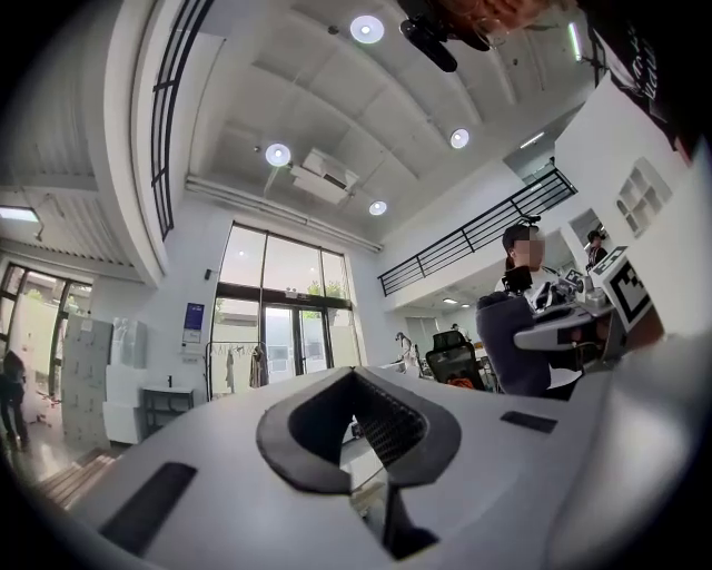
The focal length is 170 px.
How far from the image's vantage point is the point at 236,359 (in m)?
2.476

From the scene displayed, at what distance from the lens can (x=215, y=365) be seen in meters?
2.252

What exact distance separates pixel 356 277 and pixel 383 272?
1.190m

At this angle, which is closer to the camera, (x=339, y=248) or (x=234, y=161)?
(x=234, y=161)

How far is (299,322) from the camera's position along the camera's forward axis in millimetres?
3731

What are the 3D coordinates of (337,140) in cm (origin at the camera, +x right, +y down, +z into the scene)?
(-34.0, -363.4, 345.2)

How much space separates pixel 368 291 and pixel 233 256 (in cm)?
384.9

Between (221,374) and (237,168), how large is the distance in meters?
4.821

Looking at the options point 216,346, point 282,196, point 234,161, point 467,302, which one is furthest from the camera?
point 467,302

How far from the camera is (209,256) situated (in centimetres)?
268.5

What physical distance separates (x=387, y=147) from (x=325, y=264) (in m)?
3.823

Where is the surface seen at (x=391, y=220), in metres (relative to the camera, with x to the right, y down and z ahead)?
(1.444, -2.345, 5.805)

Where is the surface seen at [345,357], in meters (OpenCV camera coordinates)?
(-0.148, 1.854, 4.099)

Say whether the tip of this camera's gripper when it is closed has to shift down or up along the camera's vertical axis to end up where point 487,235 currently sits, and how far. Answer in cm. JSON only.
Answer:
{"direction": "up", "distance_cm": 129.6}

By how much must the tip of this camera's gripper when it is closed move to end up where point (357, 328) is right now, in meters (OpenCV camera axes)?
(0.168, 1.148, 4.433)

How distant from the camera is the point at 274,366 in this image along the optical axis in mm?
2963

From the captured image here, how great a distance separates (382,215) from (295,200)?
3184mm

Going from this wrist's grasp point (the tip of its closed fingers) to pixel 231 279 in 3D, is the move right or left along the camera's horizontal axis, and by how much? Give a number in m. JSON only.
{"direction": "left", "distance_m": 2.465}

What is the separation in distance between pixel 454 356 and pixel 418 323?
557.9 cm

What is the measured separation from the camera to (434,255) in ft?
14.944

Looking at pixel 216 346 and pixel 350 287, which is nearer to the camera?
pixel 216 346

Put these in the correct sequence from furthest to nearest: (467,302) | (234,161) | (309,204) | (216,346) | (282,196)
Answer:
(467,302), (309,204), (282,196), (234,161), (216,346)

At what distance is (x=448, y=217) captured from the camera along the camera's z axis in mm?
4303

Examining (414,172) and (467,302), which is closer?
(414,172)

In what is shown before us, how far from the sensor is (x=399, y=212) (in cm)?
554.8

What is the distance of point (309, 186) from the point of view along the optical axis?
12.570 feet

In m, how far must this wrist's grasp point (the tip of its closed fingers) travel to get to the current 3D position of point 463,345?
1.803
